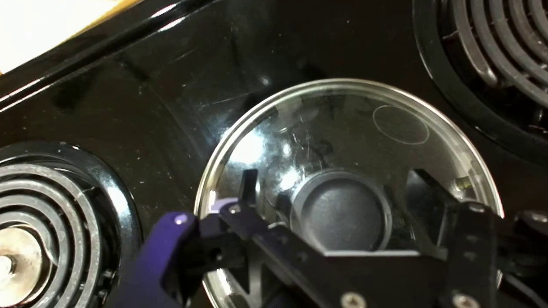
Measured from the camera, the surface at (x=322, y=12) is 243 millimeters away.
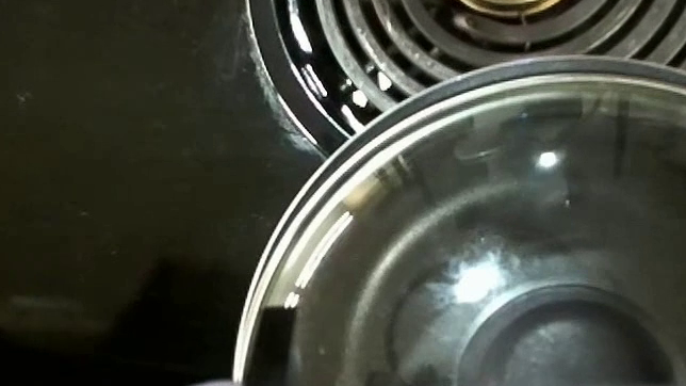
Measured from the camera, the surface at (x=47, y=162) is 376 millimeters away.
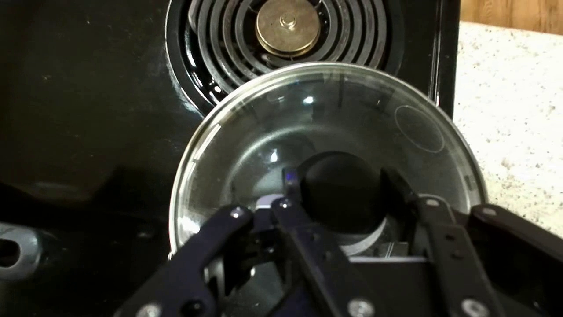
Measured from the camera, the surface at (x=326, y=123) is 210 millimeters away.
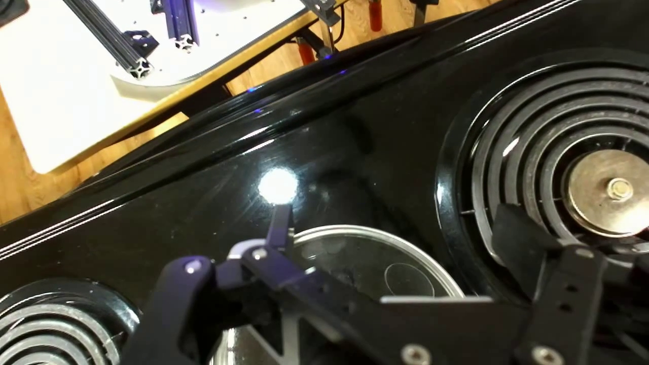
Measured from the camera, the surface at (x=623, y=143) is 267 millimeters away.
